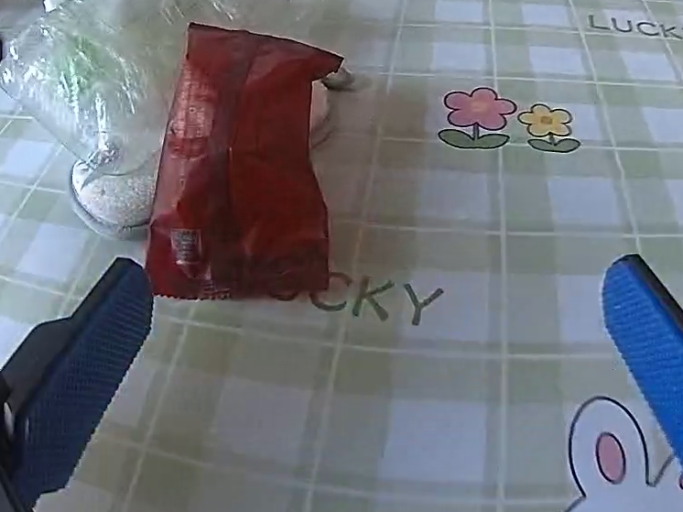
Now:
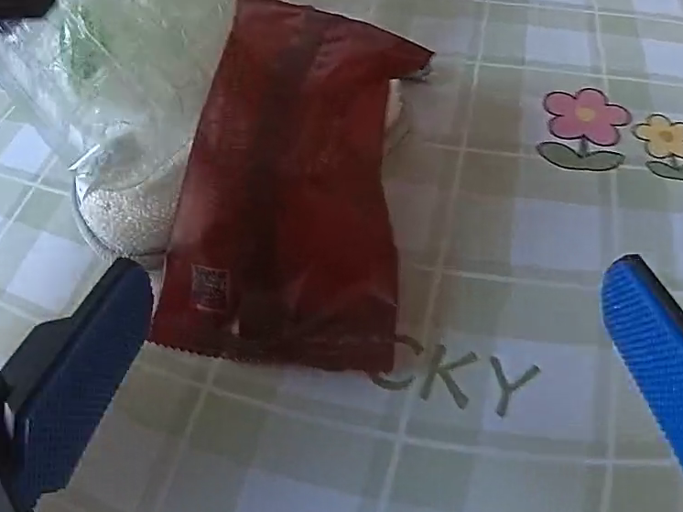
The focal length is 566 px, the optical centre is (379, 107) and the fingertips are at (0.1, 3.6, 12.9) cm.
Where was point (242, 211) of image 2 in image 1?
[204, 183]
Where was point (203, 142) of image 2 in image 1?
[173, 136]
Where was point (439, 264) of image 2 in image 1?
[362, 220]
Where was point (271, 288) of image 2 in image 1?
[231, 240]
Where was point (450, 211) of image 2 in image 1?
[370, 182]
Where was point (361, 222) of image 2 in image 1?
[295, 184]
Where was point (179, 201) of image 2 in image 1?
[158, 183]
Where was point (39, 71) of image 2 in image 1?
[40, 90]
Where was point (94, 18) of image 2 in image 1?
[89, 50]
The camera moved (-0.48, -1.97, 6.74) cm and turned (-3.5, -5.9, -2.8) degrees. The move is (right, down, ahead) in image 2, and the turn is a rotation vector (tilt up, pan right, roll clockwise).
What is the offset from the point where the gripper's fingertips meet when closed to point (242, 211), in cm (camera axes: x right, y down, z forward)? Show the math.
In image 1: (204, 183)
Lens distortion: small
Without the rotation = (204, 183) rotated by (3.5, 5.9, 2.8) degrees = (264, 140)
Parallax in y = 140 − 211 = -71 px
Pixels from centre = 140 − 107 = 33 px
Depth = (focal length × move down − pixels from centre × move ahead) / parallax = (566 × (-1.97) − 33 × 6.74) / (-71) = (-1115.02 − 222.42) / (-71) = -1337.44 / (-71) = 18.8 cm
Right of the camera ≈ -4.7 cm
Down from the camera ≈ 3.6 cm
From the fingertips = (right, down, depth) − fingertips = (-4.7, 3.6, 18.8) − (0.1, 3.6, 12.9) = (-4.8, 0.0, 5.9) cm
Between the fingers? no
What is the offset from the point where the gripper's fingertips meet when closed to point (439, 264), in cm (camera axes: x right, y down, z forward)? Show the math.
In image 1: (362, 220)
Lens distortion: small
Without the rotation = (362, 220) rotated by (3.5, 5.9, 2.8) degrees = (416, 185)
Parallax in y = 185 − 264 = -79 px
Pixels from centre = 185 − 107 = 78 px
Depth = (focal length × move down − pixels from centre × move ahead) / parallax = (566 × (-1.97) − 78 × 6.74) / (-79) = (-1115.02 − 525.72) / (-79) = -1640.74 / (-79) = 20.8 cm
Right of the camera ≈ 2.3 cm
Down from the camera ≈ 6.0 cm
From the fingertips = (right, down, depth) − fingertips = (2.3, 6.0, 20.8) − (0.1, 3.6, 12.9) = (2.2, 2.4, 7.9) cm
Between the fingers? no
